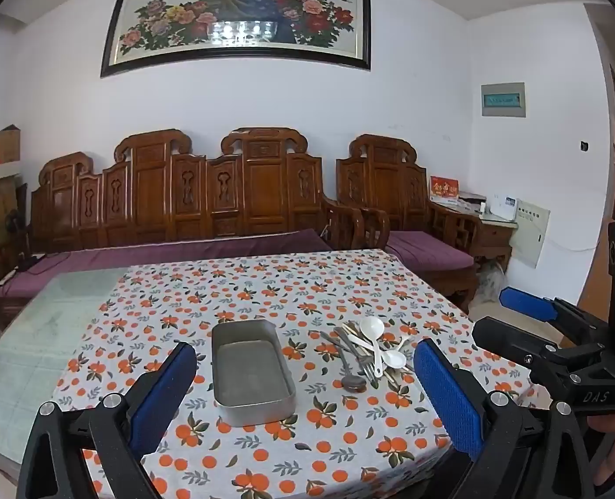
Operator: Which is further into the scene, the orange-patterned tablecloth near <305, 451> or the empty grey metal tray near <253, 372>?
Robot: the empty grey metal tray
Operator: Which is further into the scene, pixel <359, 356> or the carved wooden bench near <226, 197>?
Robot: the carved wooden bench near <226, 197>
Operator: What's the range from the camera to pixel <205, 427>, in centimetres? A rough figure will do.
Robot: approximately 32 centimetres
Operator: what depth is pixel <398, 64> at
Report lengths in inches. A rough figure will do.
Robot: approximately 61 inches
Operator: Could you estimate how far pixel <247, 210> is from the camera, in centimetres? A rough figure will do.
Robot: approximately 155 centimetres
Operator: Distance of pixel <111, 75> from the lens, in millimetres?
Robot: approximately 1123 millimetres
